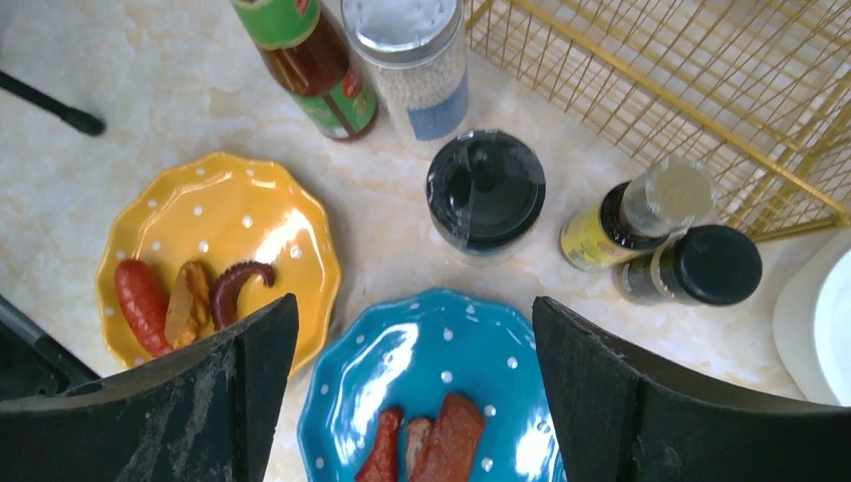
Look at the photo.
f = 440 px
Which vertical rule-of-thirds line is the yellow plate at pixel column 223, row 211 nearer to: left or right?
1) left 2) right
1
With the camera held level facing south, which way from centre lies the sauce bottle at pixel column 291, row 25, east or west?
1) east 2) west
1
